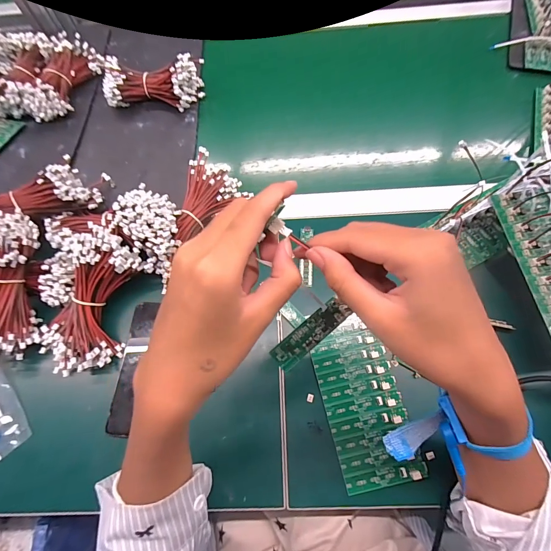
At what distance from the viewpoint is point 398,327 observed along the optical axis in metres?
0.161

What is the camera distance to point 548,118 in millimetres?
472

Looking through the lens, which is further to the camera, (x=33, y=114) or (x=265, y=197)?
(x=33, y=114)

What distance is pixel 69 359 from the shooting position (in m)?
0.357

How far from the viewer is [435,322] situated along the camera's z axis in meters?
0.151

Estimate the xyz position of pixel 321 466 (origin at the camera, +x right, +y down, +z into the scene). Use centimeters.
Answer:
(5.0, 20.4, 33.5)

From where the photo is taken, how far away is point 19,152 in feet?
1.653

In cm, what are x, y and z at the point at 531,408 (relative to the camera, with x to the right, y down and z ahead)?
(29.2, 15.1, 35.7)

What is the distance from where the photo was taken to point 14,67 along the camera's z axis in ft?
1.750

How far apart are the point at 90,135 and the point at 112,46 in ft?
0.755

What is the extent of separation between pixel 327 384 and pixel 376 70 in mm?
650

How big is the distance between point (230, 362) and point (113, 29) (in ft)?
2.580

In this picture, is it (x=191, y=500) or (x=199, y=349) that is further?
(x=191, y=500)

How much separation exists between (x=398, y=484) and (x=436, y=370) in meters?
0.234

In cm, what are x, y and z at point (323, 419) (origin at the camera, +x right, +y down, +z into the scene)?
(5.4, 16.1, 35.2)

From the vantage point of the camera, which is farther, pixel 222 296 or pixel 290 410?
pixel 290 410

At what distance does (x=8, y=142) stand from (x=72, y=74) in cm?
16.3

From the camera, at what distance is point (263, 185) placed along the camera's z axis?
464 mm

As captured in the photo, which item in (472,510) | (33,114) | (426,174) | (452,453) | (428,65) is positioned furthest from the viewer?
(428,65)

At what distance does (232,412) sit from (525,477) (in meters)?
0.270

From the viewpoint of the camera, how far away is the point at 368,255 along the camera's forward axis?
0.542 feet

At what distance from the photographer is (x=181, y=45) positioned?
618mm

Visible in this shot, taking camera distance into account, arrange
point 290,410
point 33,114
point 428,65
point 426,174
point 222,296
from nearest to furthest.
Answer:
point 222,296 → point 290,410 → point 426,174 → point 33,114 → point 428,65
